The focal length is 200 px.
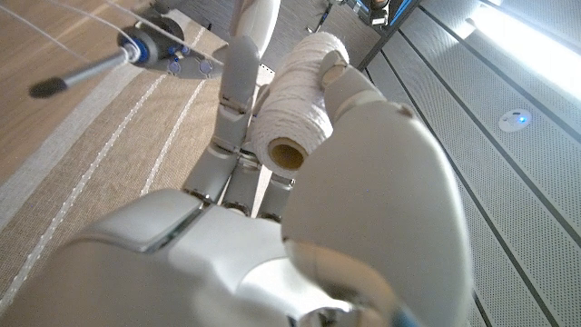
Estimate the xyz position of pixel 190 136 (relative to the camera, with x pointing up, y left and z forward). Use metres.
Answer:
(0.088, 0.290, 0.603)

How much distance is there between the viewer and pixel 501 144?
87.5 centimetres

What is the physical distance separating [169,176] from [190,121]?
0.198 meters

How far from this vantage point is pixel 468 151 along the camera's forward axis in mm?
970

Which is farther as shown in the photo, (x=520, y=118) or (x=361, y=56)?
(x=361, y=56)

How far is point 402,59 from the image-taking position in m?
1.433

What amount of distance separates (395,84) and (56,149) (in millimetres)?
1706

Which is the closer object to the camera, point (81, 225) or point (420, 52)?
point (81, 225)

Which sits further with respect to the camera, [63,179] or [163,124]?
[163,124]

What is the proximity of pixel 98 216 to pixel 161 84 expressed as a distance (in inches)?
16.59

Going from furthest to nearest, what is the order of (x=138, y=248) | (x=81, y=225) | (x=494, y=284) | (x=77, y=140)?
(x=494, y=284) → (x=77, y=140) → (x=81, y=225) → (x=138, y=248)

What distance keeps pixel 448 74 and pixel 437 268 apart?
1.496 meters

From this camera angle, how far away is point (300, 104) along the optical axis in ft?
0.340

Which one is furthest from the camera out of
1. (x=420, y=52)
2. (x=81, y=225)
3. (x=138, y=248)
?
(x=420, y=52)

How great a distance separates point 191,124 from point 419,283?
68.5cm

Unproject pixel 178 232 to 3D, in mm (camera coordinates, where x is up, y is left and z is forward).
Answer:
(-18, 33, 62)

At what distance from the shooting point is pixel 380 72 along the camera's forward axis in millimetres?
1597

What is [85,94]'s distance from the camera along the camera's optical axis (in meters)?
0.507

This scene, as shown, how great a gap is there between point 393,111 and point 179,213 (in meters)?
0.077

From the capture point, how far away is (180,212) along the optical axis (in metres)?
0.069

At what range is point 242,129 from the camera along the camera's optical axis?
0.111 metres

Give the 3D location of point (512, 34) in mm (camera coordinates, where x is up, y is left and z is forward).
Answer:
(565, -1032, 921)

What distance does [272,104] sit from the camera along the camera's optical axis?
0.351 ft
